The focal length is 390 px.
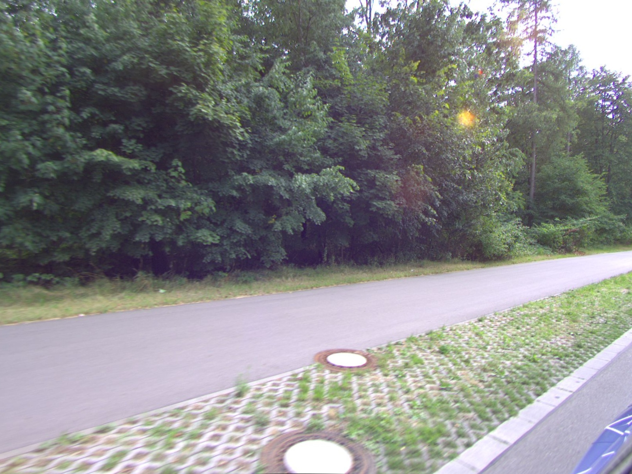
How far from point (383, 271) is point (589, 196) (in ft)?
80.1

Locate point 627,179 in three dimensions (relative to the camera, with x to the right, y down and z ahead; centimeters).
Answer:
(3325, -588, 4305)

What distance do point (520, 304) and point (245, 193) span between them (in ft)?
22.5

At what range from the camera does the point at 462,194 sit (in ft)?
50.1

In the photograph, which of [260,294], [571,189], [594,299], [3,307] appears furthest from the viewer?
[571,189]

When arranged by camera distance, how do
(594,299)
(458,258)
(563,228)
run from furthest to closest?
(563,228) → (458,258) → (594,299)

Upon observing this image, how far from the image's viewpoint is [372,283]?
1037cm

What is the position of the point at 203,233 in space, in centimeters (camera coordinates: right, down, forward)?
(-264, -9, 909)

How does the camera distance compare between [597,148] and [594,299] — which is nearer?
[594,299]

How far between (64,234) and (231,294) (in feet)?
12.5

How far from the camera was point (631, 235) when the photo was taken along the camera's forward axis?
46336mm

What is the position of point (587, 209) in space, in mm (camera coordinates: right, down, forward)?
(20322, -1965, 30037)

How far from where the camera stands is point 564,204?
32.1m

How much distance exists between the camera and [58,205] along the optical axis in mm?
8199

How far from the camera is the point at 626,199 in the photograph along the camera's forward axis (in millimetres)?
42967

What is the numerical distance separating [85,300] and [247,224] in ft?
13.8

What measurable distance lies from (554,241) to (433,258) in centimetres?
1234

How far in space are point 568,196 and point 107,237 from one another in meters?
32.1

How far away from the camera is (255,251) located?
10.8 m

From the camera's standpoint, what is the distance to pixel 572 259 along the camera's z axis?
67.2 ft

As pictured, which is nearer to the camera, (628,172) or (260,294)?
(260,294)

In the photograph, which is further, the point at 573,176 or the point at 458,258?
the point at 573,176

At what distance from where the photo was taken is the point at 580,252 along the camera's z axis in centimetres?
2631
